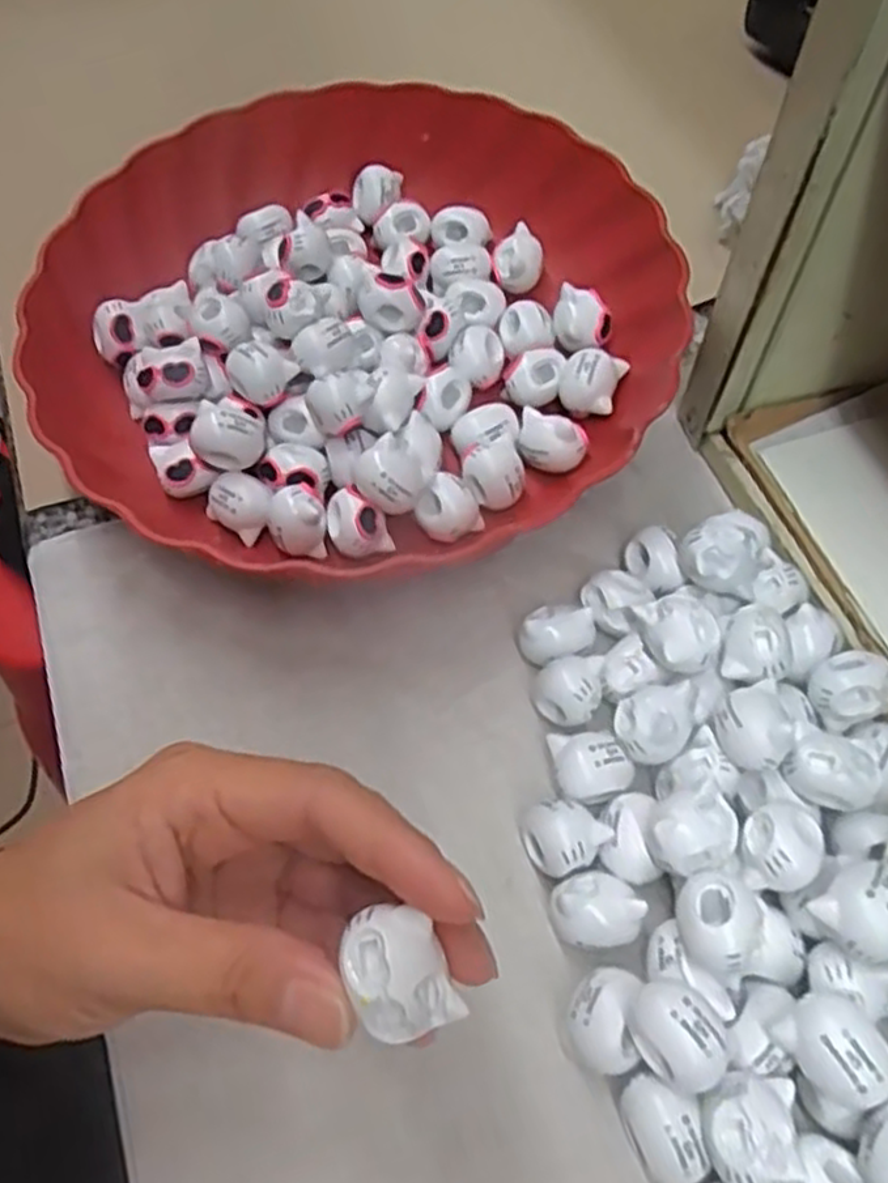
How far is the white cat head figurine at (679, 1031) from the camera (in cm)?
22.7
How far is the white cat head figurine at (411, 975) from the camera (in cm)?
18.2
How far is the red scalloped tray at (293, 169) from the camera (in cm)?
35.8
